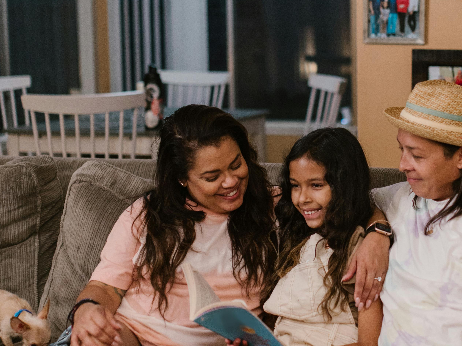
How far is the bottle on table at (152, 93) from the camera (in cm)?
445.7
